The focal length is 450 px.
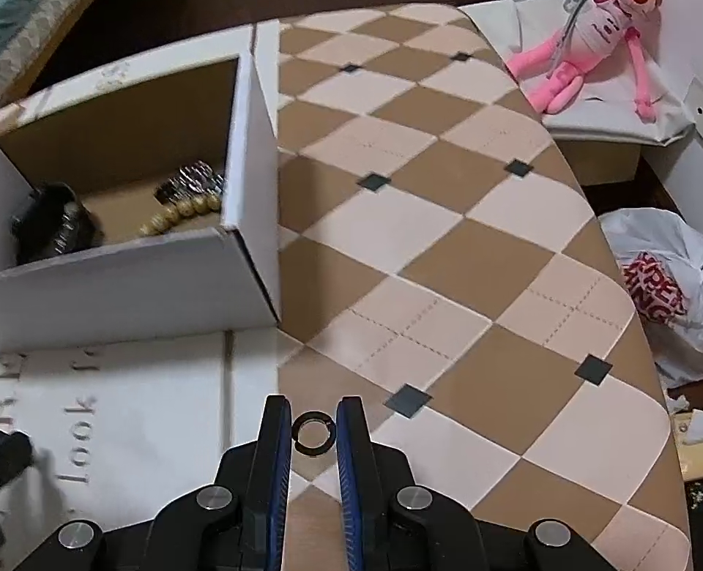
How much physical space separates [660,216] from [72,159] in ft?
2.435

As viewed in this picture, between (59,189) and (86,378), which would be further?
(59,189)

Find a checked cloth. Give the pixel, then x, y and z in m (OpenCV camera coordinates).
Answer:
(463, 250), at (0.053, -0.017, 0.211)

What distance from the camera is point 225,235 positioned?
0.461 feet

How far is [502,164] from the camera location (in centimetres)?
23.8

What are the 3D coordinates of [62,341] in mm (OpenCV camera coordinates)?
(-146, 28, 195)

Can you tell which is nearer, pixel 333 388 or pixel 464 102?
pixel 333 388

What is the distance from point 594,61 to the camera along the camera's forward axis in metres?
0.638

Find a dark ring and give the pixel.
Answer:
(313, 432)

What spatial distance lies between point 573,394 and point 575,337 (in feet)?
0.087

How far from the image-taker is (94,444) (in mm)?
173

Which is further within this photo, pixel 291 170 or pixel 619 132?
pixel 619 132

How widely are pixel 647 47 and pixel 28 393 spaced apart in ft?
3.024

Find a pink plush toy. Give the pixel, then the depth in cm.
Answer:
[601, 31], 58.7 cm

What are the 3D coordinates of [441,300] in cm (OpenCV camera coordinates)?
(4.0, 0.7, 19.8)

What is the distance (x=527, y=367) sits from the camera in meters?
0.178

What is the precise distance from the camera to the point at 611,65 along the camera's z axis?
63.9 centimetres

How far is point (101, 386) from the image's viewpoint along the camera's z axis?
18.9 centimetres

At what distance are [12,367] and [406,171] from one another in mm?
246

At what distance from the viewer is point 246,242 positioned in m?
0.148
